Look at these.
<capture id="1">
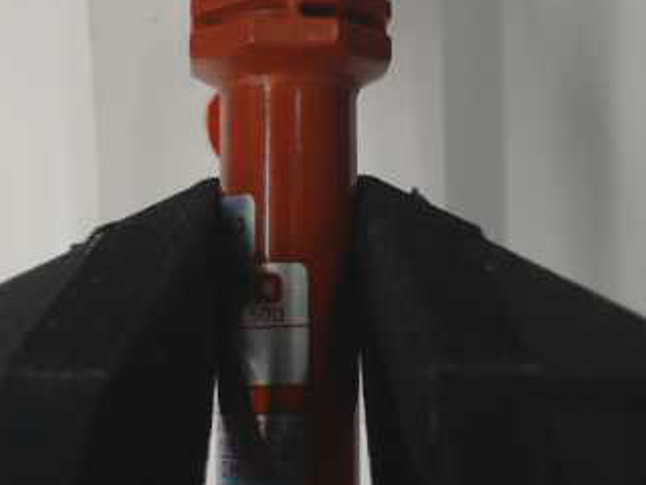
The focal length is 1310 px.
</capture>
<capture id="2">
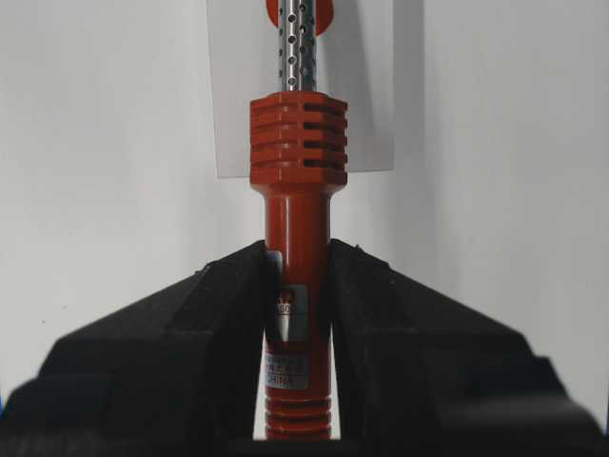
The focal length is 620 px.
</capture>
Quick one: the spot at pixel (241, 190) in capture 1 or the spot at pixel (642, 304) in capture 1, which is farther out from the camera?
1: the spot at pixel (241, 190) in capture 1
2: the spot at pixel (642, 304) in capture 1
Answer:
2
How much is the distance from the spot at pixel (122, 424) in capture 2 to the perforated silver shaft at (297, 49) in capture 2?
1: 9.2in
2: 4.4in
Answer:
2
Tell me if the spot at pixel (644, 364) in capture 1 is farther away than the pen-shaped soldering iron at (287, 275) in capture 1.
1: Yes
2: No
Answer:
2
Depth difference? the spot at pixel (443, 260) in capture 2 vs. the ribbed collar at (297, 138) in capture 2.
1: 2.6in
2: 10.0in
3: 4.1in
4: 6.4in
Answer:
1
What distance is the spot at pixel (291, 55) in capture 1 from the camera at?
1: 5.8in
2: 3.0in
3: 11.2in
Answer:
1
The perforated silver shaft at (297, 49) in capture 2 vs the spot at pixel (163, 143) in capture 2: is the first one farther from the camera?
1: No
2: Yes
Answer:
1
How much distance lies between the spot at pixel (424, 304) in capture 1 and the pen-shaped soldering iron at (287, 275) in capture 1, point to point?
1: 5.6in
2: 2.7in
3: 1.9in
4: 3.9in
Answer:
3
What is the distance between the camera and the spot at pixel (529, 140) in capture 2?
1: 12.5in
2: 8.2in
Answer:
2
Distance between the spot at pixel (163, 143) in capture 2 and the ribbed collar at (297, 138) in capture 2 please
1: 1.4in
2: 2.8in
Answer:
2
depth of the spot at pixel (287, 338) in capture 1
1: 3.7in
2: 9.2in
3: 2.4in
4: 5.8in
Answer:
4
